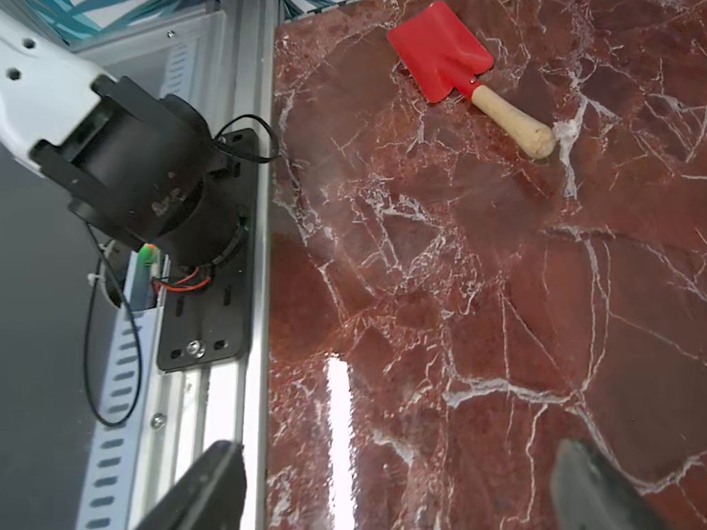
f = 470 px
- claw alignment to the red shovel: 3.4 cm right and 0.9 cm up
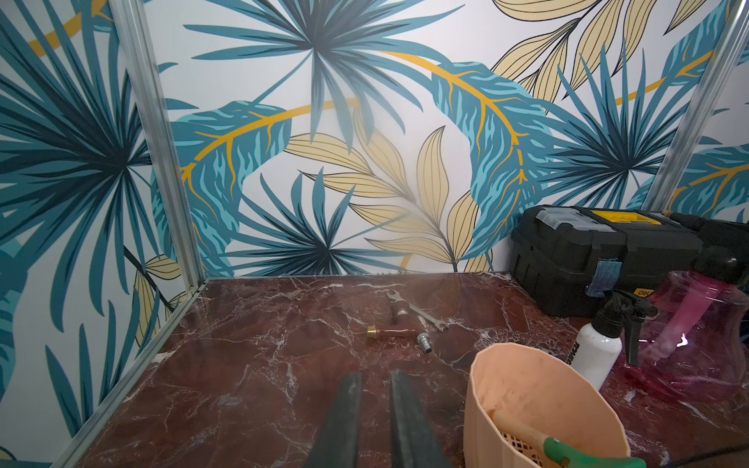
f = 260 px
- claw alignment to the pointed lime-green trowel: 16.7 cm right and 21.6 cm down
